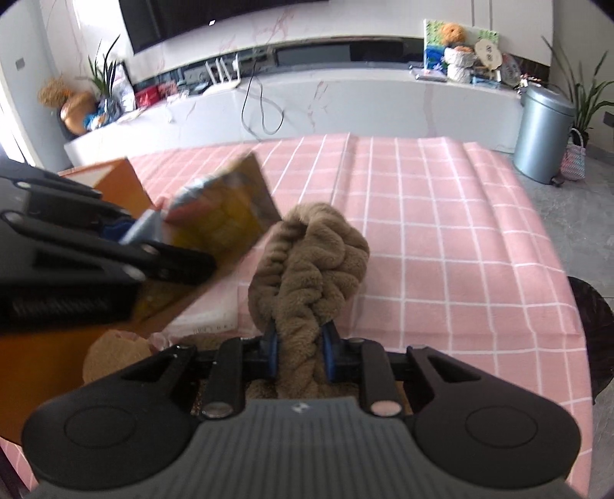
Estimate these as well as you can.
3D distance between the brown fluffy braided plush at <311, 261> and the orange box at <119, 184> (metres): 0.223
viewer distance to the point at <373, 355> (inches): 3.6
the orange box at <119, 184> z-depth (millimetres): 239
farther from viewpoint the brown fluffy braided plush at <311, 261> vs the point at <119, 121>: point at <119, 121>
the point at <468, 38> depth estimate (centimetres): 89.7
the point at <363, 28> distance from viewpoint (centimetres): 106.5
